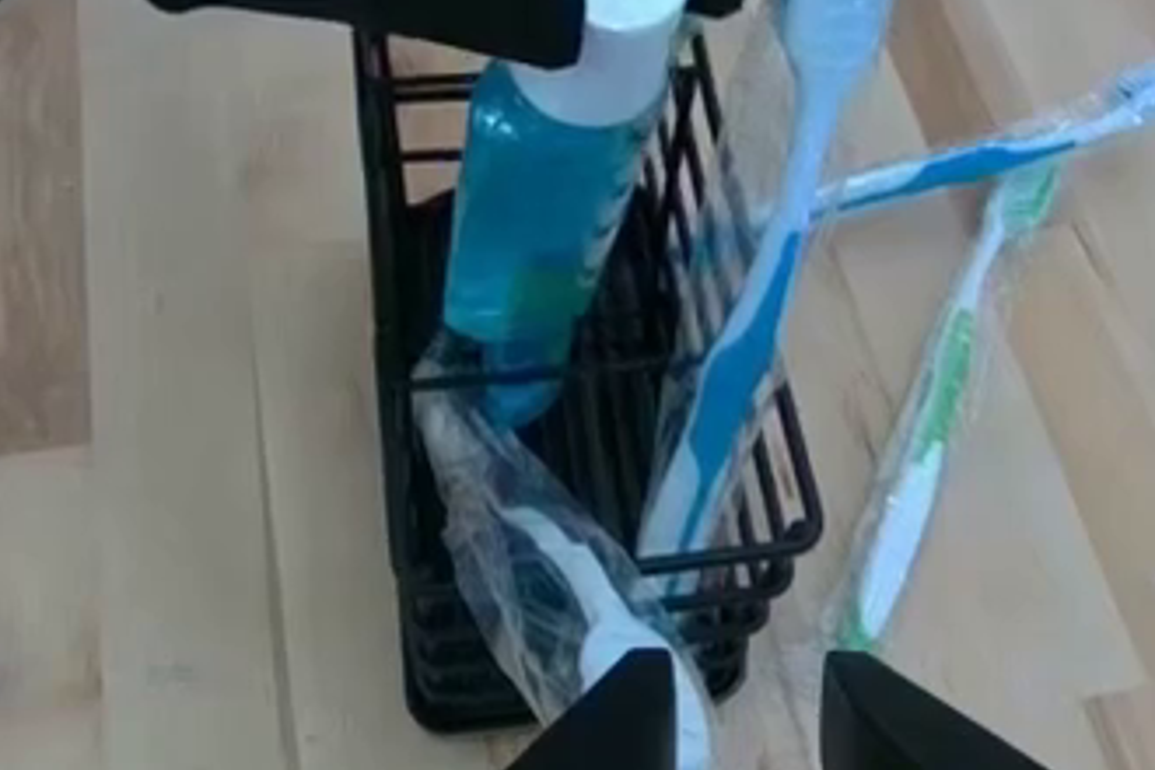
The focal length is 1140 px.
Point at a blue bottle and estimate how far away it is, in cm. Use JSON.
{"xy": [558, 117], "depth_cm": 15.9}
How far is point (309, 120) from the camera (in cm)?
34.9
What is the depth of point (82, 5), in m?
0.357
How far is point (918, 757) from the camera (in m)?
0.079
